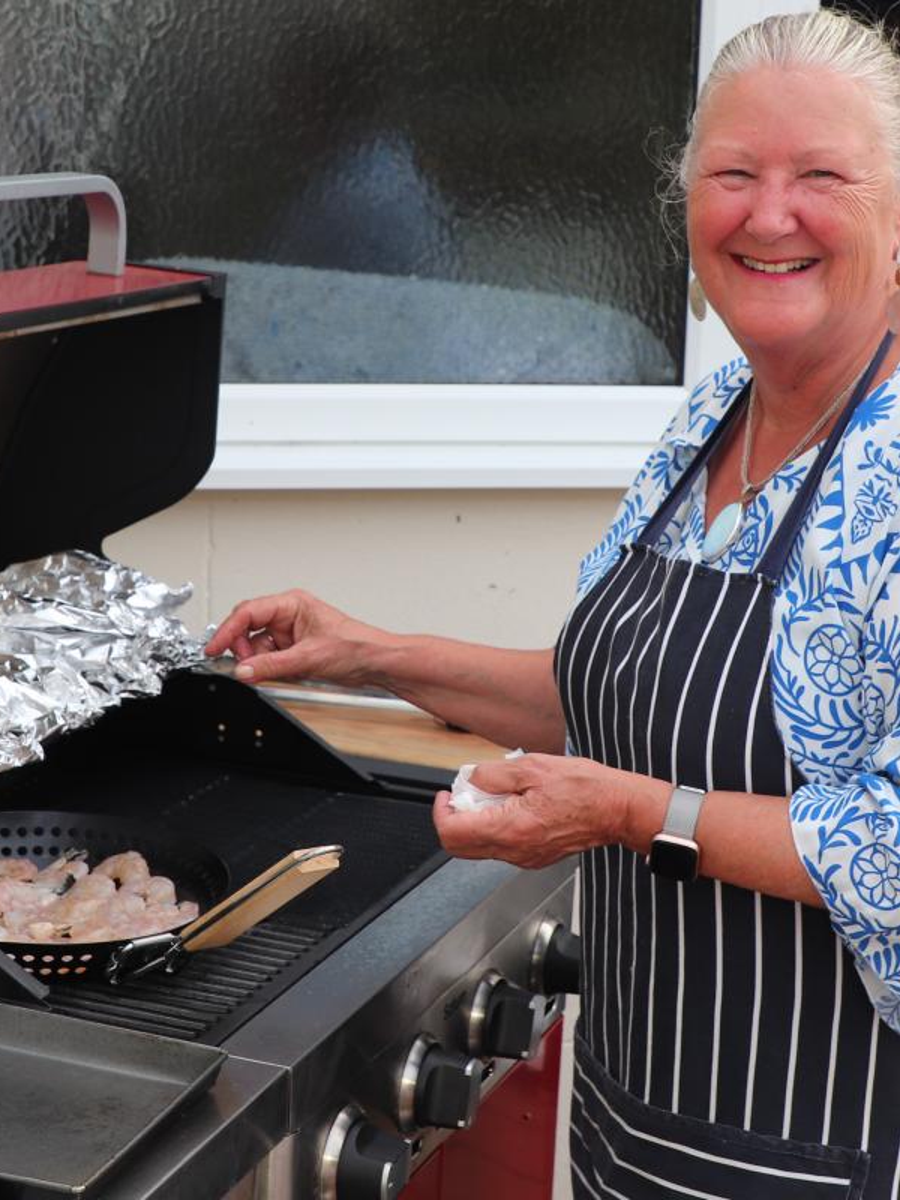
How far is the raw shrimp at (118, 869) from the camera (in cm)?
169.0
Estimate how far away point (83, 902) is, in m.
1.616
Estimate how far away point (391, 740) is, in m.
2.193
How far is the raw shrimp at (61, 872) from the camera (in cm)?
169.2
